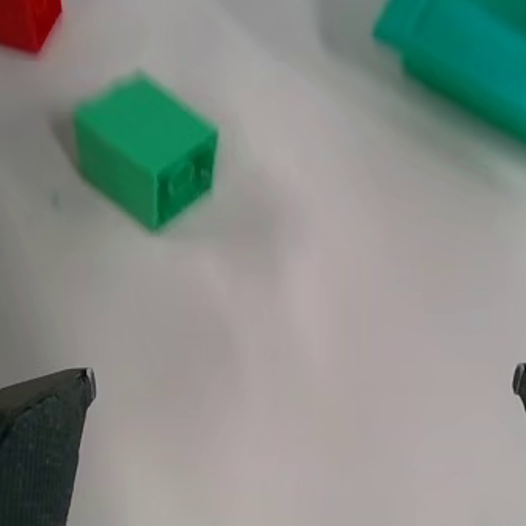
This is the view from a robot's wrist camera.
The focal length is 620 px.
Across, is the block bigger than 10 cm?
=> No.
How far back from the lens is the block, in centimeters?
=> 20.1 cm.
